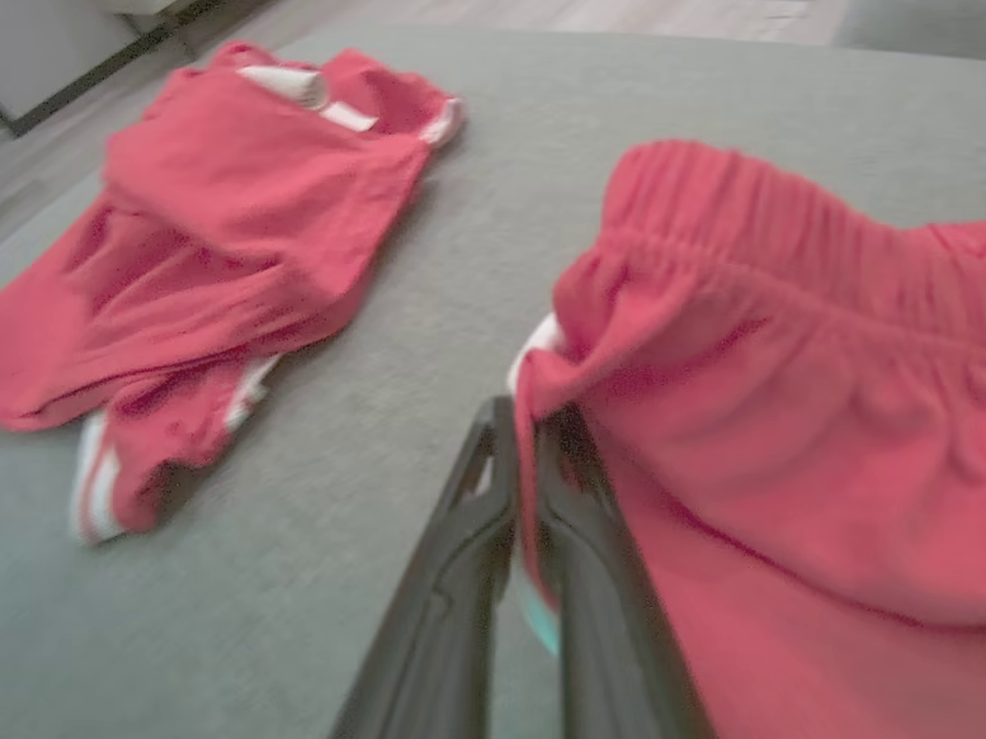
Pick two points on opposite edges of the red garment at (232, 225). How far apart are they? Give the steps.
Physical size ≈ 18.8 cm
Opposite edges: (63, 422), (374, 62)
Size in the image = √((374 − 63)² + (422 − 62)²) = 476 px
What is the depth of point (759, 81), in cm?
23.6
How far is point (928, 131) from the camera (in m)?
0.193
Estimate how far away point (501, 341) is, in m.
0.188
